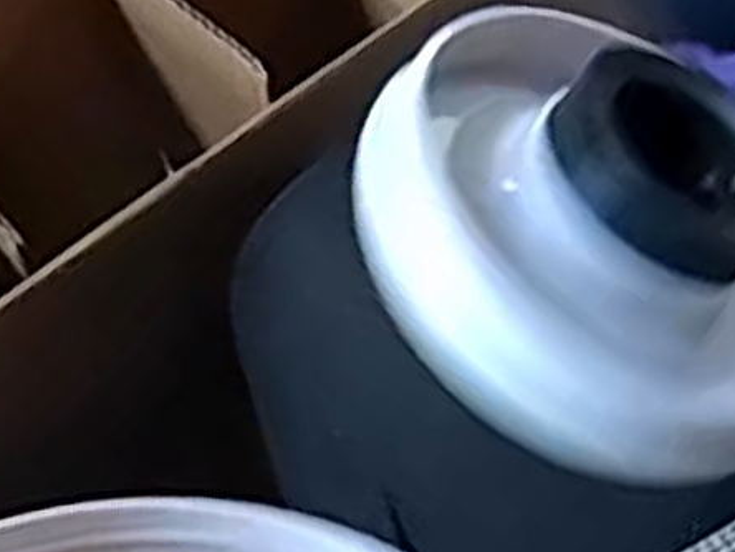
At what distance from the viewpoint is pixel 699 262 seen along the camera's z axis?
0.28 m

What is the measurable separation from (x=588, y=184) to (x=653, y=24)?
408 millimetres

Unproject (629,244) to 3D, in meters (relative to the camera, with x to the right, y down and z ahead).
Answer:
(0.058, -0.007, 0.280)

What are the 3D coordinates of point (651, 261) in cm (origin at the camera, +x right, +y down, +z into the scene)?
(6.3, -0.3, 28.0)

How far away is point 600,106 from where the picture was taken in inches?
11.13

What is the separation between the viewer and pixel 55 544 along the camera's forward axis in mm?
247

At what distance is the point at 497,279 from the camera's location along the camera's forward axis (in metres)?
0.26

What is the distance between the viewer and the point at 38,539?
245 mm

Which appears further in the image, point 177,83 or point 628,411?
point 177,83

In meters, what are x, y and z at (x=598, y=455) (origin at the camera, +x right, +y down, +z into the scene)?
(0.049, 0.038, 0.272)

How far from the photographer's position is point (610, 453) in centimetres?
27.1

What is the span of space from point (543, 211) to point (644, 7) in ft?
1.33

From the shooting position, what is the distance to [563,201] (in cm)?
28.4

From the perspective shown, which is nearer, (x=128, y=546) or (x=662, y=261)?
(x=128, y=546)

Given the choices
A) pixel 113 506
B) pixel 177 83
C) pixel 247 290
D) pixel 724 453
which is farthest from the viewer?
pixel 177 83

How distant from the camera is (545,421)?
270mm

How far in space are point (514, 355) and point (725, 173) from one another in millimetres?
81

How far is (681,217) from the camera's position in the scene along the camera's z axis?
277mm

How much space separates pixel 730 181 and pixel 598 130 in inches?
1.76

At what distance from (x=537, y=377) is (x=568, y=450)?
0.78 inches

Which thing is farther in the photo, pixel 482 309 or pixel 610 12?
pixel 610 12

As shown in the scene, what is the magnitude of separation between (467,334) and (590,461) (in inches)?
1.54

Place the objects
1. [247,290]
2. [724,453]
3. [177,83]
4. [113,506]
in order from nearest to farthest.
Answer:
[113,506], [724,453], [247,290], [177,83]
